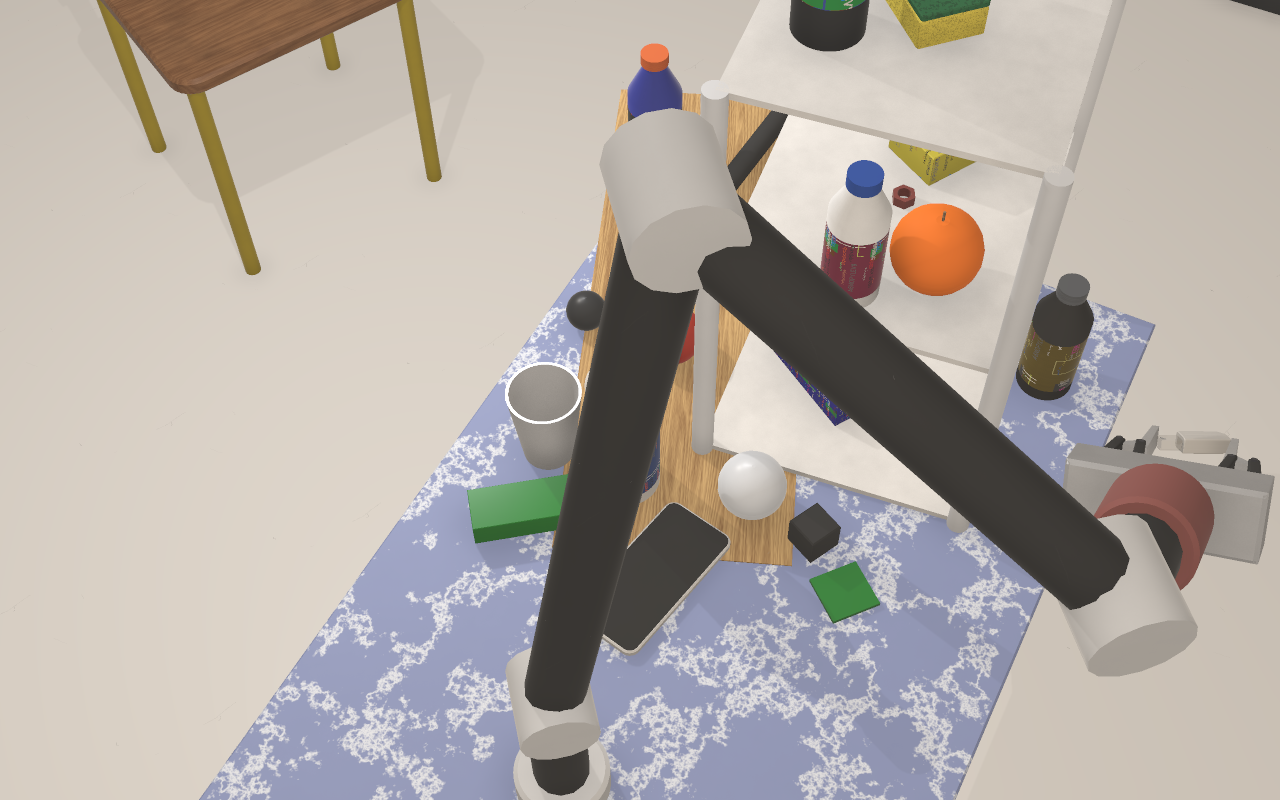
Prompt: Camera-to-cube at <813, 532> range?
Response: Around 1.47 m.

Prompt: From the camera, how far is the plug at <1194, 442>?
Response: Around 1.11 m.

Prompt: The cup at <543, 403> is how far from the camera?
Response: Around 1.55 m.

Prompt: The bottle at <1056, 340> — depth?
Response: Around 1.52 m.

